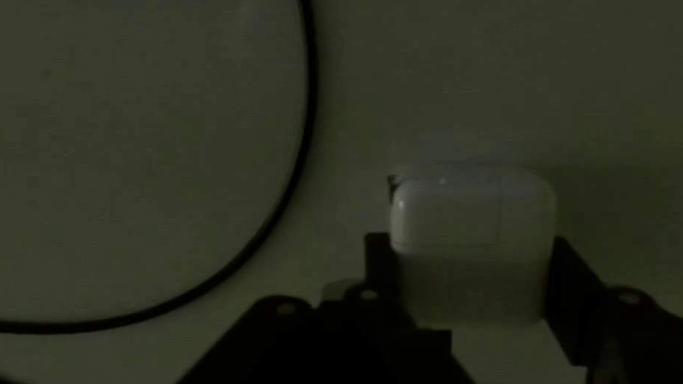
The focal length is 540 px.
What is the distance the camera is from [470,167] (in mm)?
166

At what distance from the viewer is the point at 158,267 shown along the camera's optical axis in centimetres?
19.3

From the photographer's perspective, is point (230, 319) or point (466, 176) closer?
point (466, 176)

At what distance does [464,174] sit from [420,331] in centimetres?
6.7

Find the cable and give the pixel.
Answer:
(312, 72)

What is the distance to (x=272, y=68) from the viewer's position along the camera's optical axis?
0.167 m

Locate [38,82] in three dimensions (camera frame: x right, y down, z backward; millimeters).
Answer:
(-91, -33, -171)

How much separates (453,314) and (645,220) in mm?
83

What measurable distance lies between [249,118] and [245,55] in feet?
0.063

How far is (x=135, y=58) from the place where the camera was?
16.8 cm

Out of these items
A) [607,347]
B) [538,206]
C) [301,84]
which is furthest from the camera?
[301,84]

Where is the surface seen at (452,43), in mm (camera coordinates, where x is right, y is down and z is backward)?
(33, -45, -163)

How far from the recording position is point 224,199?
18.3 cm

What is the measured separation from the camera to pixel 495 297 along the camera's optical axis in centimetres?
15.1

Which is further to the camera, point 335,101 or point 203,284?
point 203,284

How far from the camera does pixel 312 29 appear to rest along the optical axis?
162 millimetres

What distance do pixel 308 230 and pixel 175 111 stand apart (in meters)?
0.057

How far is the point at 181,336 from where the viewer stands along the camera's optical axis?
0.204 metres
